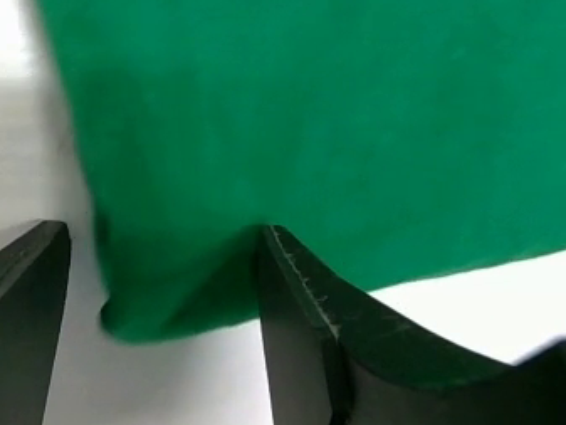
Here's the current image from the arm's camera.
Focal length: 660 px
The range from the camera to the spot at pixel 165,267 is 0.16m.
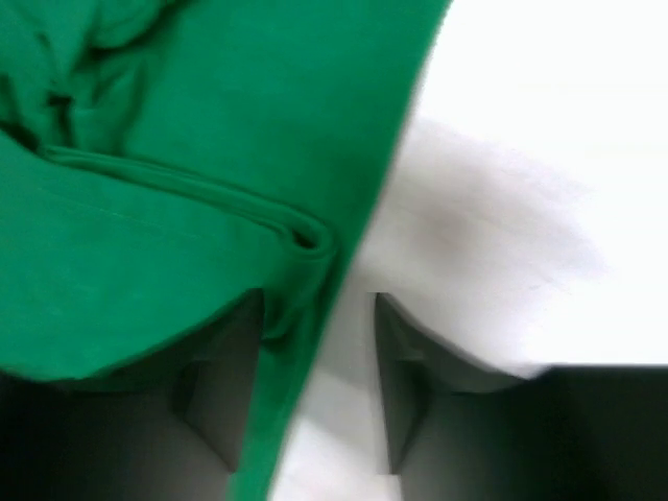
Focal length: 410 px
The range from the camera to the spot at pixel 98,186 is 0.17m.
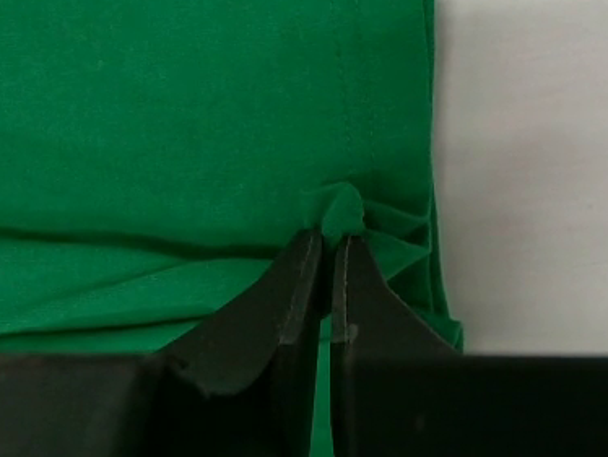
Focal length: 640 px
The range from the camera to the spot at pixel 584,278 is 0.18m.
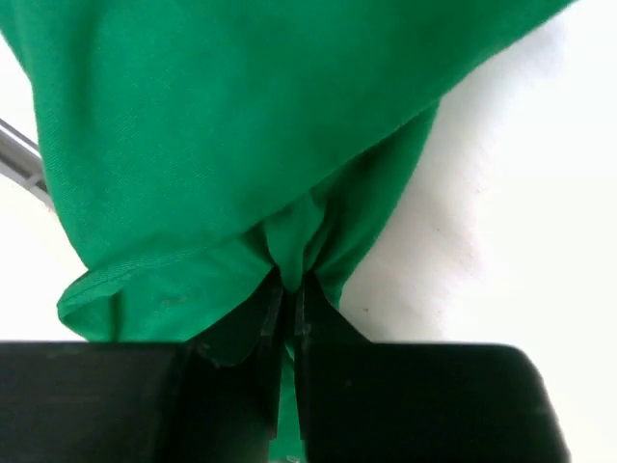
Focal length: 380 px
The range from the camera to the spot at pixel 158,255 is 0.12m.
